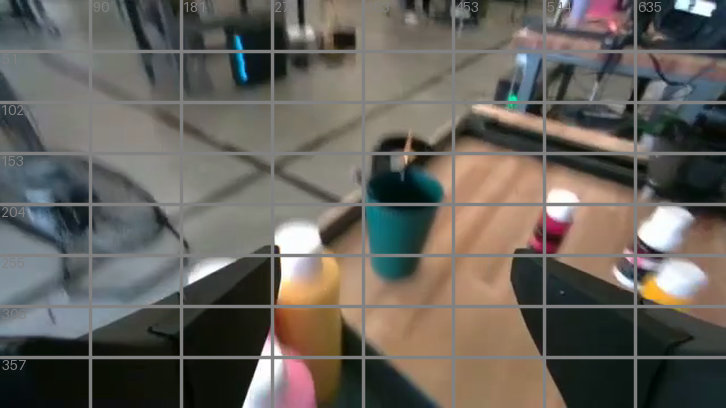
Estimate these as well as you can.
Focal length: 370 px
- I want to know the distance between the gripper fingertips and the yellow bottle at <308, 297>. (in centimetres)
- roughly 12.4 cm
